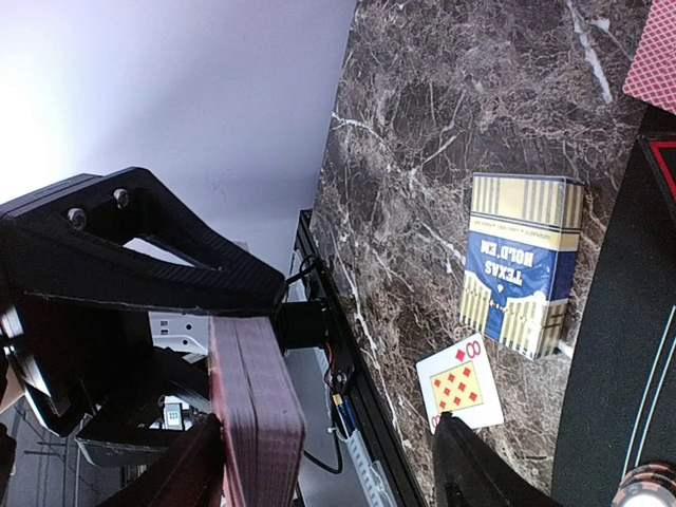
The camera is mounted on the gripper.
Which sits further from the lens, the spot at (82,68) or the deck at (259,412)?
It would be the spot at (82,68).
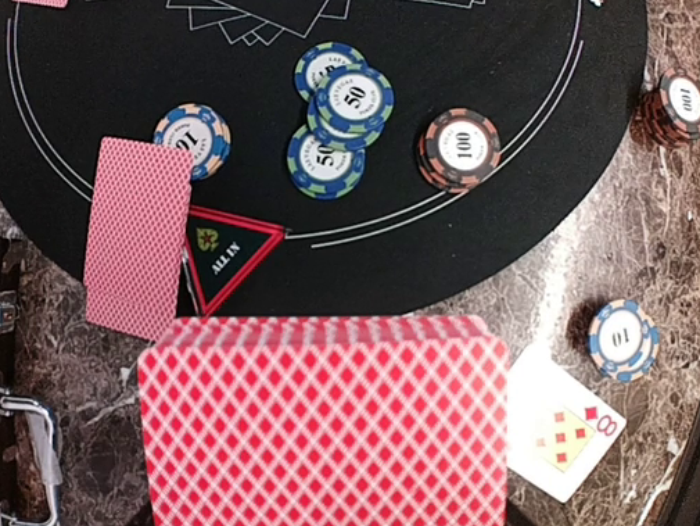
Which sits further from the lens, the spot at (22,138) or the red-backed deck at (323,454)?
It would be the spot at (22,138).
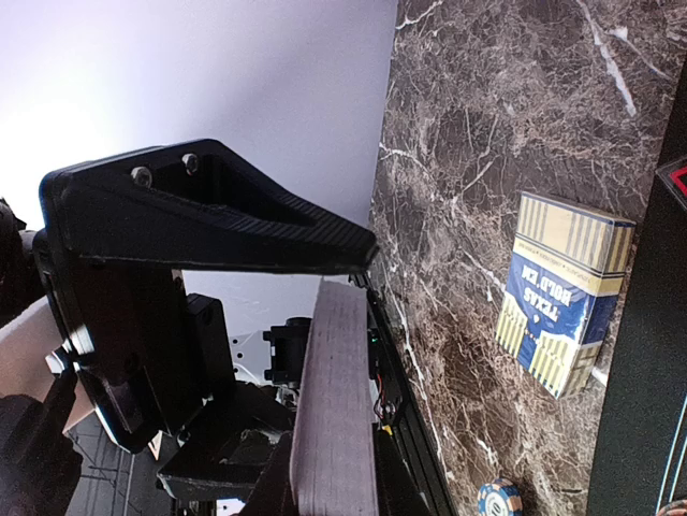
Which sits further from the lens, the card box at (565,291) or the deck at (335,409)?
It would be the card box.
